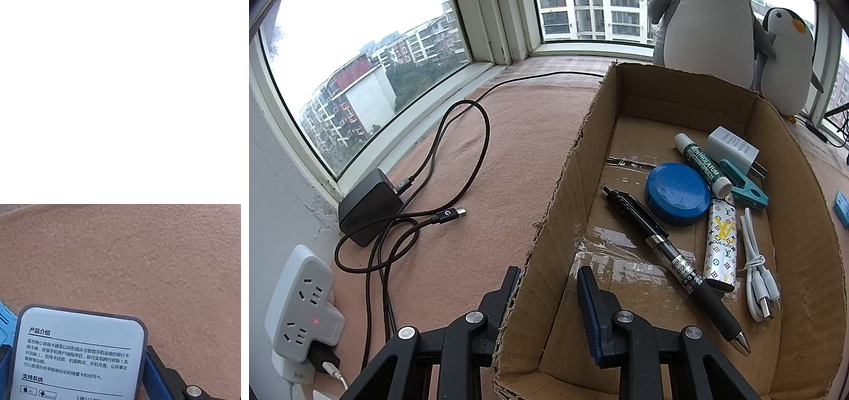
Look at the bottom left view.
[request] Is the square grey tin seen at (x=76, y=370) or is the pink blanket seen at (x=176, y=262) the farther one from the camera?
[reply] I'd go with the pink blanket.
[request] Is pixel (x=130, y=352) or is pixel (x=32, y=213) the farther one from the camera?
[reply] Probably pixel (x=32, y=213).
[request] Measure how far the pink blanket seen at (x=176, y=262) and pixel (x=134, y=380) are from each other. No need to be exact.
[reply] Best guess: 9 centimeters.
[request] Is pixel (x=120, y=235) out past 6 centimeters from the camera? (yes/no)
[reply] yes
